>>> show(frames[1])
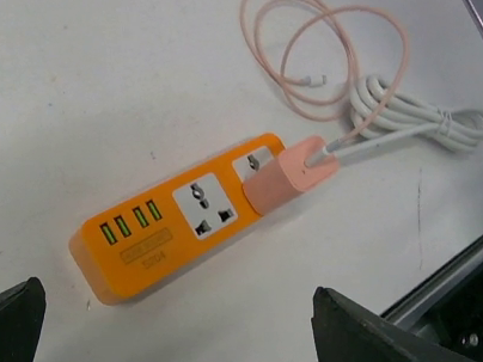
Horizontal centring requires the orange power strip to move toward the right.
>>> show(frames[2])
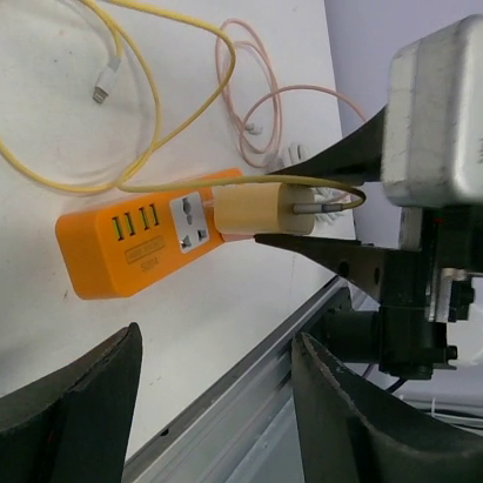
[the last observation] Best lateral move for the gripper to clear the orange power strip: right.
